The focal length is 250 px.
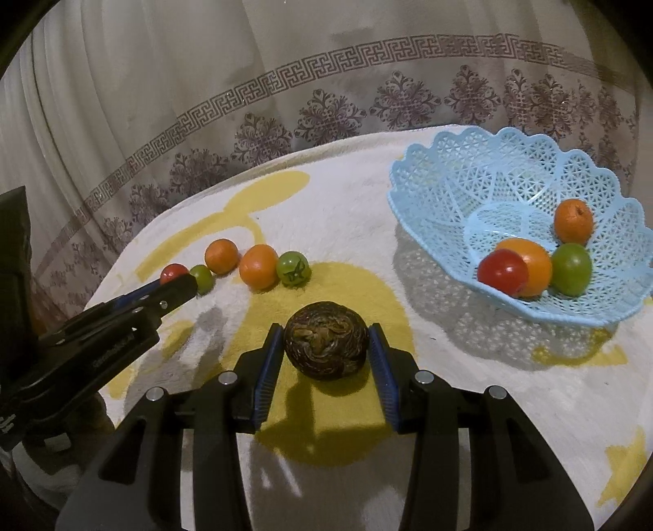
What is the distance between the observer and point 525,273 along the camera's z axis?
0.305ft

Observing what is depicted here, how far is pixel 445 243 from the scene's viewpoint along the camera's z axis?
16.1 centimetres

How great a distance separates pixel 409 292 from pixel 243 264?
0.456 feet

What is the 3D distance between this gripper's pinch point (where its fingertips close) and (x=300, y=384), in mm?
42

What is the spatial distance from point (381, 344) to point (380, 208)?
0.17 m

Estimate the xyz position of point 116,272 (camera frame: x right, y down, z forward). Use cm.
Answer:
(-43.1, 0.9, 38.9)

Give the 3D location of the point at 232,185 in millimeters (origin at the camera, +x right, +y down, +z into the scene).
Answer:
(-179, -162, 453)

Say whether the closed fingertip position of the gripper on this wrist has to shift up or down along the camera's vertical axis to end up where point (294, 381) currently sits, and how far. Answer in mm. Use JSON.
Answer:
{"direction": "down", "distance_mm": 35}

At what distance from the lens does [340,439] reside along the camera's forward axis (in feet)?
0.37

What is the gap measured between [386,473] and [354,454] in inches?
0.80

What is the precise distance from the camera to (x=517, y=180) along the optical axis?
17.8 cm

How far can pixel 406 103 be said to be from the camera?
396mm

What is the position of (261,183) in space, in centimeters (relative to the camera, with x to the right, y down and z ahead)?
(-10.6, -14.3, 40.3)

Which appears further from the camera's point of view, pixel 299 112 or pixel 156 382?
pixel 299 112

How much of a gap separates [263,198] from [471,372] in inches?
13.28

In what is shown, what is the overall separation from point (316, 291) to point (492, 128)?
0.52 meters

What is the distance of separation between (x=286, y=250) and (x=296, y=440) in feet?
0.57

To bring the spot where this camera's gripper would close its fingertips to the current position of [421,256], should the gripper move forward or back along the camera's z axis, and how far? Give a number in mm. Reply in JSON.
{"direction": "forward", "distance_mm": 51}

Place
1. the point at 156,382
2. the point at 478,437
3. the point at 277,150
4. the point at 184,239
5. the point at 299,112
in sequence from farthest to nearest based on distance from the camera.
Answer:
the point at 277,150, the point at 299,112, the point at 184,239, the point at 156,382, the point at 478,437

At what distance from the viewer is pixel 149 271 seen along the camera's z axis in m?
0.32

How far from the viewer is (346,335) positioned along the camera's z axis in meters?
0.11

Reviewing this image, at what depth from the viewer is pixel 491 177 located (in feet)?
0.62

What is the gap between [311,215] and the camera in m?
0.28

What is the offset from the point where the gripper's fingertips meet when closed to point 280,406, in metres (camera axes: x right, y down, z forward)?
(-0.028, 0.050, 0.008)

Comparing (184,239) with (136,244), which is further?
(136,244)

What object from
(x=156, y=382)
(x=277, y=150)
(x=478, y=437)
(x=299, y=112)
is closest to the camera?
(x=478, y=437)
